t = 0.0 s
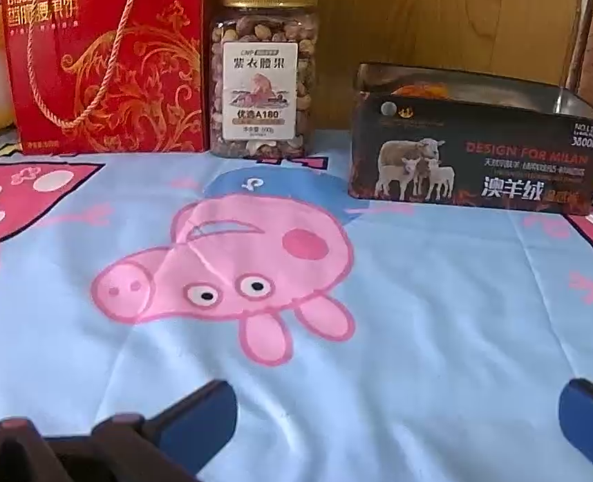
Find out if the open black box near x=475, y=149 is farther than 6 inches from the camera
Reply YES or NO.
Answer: YES.
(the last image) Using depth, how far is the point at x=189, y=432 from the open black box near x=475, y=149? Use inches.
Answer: Straight line: 12.0 inches.
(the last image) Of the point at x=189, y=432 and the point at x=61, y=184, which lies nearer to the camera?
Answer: The point at x=189, y=432, it seems.
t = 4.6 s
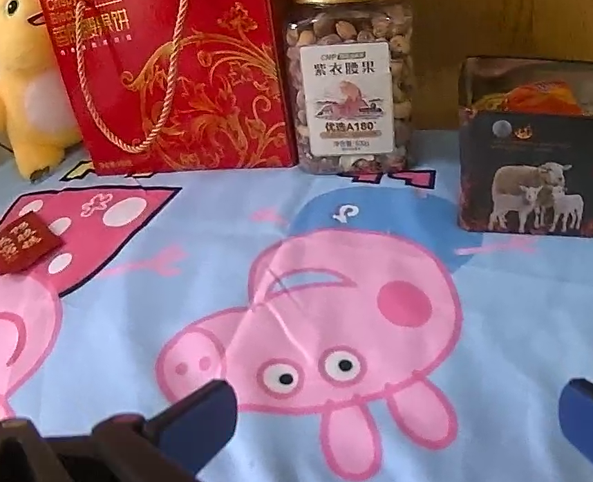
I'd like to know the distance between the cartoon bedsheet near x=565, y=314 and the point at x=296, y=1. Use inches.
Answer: approx 10.5 inches
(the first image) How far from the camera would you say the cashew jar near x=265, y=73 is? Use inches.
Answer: I'd say 15.9 inches.
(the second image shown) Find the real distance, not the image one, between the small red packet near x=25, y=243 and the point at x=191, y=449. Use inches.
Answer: Best guess: 13.3 inches.
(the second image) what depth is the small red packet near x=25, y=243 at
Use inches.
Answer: The depth is 14.9 inches.
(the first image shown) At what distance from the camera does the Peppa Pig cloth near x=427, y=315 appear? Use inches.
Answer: It's 10.6 inches away.
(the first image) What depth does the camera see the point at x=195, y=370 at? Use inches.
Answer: About 9.4 inches.
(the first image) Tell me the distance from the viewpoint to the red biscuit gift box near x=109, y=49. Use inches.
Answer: Looks like 16.1 inches.
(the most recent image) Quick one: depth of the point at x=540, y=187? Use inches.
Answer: It's about 10.7 inches away.
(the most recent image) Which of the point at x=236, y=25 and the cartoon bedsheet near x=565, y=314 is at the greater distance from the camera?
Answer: That's the point at x=236, y=25.
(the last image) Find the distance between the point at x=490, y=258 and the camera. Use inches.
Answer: Roughly 11.1 inches from the viewpoint.
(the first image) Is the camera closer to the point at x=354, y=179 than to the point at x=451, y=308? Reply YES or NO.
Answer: NO.
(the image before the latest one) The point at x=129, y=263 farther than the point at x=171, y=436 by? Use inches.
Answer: The point at x=129, y=263 sits 8.2 inches further back.
